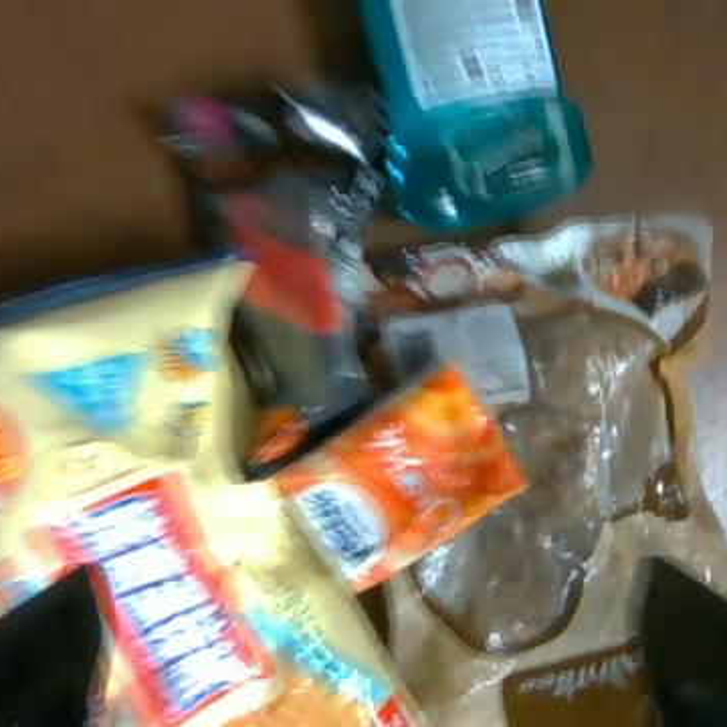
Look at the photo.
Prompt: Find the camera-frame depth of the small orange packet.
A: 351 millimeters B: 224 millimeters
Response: B

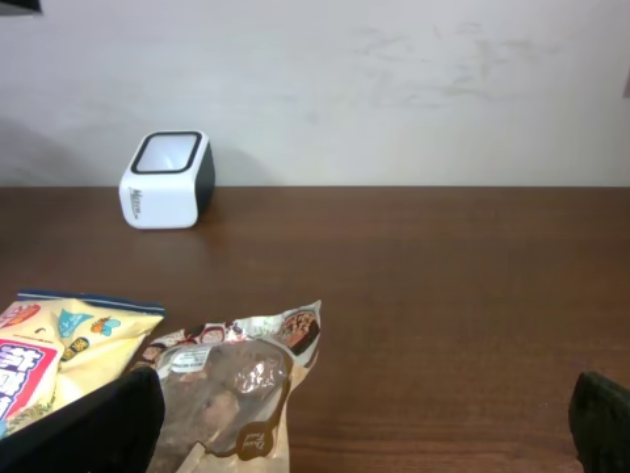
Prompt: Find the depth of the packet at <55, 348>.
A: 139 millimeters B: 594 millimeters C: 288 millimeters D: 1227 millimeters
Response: C

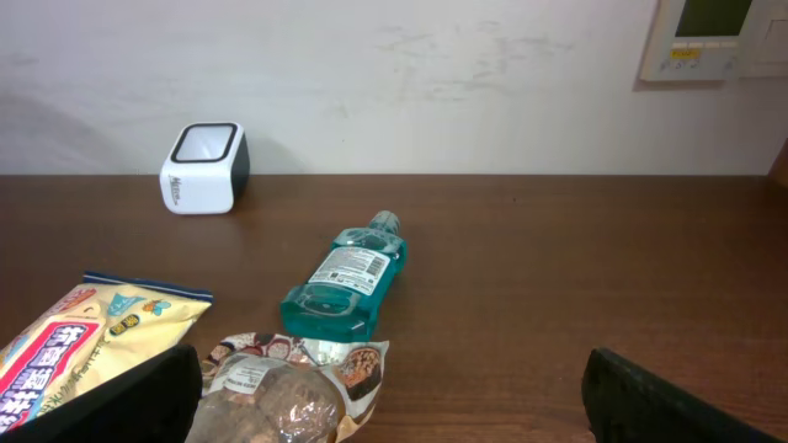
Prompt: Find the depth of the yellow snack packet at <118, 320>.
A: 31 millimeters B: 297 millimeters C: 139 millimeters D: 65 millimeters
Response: B

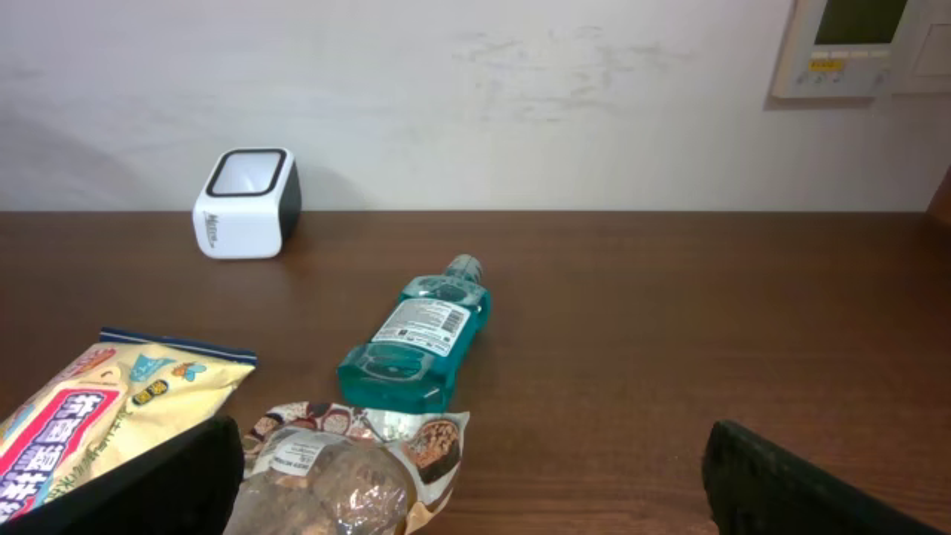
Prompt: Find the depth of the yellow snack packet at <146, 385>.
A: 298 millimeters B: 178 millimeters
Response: A

